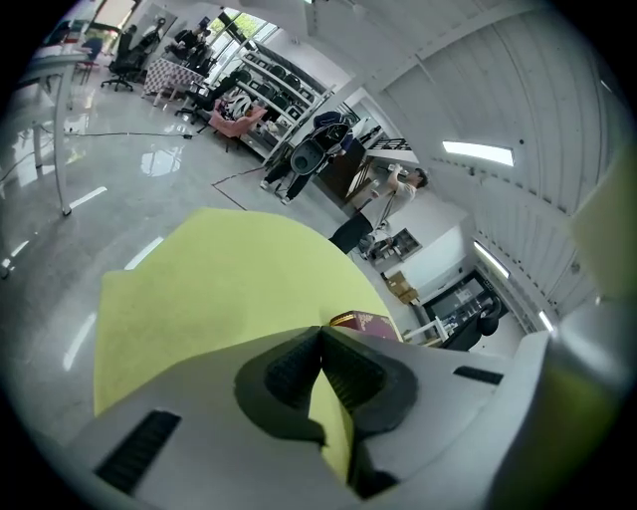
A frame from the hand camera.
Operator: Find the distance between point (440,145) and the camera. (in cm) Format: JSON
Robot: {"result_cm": 207.1}
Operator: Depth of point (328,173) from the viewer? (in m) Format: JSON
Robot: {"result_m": 4.873}
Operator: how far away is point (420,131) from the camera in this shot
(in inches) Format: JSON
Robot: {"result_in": 88.7}
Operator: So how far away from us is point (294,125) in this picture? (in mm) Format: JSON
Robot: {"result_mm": 2140}
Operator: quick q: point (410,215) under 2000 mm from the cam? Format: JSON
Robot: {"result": false}
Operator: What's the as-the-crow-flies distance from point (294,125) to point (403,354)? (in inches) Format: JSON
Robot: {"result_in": 124.0}
